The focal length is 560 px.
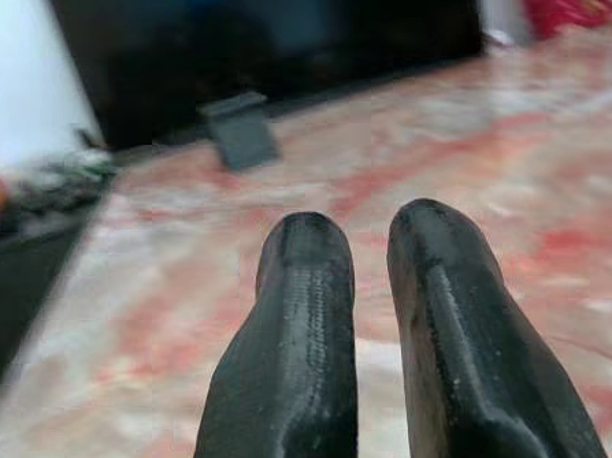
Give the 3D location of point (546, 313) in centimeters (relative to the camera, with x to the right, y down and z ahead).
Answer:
(13.2, 4.7, 29.8)

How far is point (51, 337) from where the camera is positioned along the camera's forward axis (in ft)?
1.40

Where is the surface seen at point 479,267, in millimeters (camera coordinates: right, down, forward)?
(24, 5, 75)

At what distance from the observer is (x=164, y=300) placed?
1.425 feet

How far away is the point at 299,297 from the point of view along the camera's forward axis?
7.2 centimetres

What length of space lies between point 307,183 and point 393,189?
0.12 meters

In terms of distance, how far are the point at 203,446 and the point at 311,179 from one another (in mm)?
571

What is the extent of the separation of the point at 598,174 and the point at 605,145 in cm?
7.2

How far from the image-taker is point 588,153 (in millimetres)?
494

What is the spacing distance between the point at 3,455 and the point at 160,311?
138 millimetres

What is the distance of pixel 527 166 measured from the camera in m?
0.50

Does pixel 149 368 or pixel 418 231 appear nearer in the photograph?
pixel 418 231

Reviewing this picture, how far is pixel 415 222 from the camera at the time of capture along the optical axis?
3.57 inches

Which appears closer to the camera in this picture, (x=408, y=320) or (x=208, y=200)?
(x=408, y=320)

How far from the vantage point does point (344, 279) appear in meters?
0.08

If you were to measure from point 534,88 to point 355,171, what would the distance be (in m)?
0.35

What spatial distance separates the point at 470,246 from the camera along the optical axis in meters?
0.08

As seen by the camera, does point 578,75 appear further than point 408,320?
Yes

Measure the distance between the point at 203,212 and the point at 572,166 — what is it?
37.7 centimetres

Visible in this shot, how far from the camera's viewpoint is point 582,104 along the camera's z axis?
0.64m

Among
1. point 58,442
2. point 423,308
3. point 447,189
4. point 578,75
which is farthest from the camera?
point 578,75

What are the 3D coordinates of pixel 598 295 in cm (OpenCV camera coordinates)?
(16.3, 3.7, 30.1)

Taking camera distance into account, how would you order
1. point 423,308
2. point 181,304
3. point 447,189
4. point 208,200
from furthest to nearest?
point 208,200 > point 447,189 > point 181,304 > point 423,308
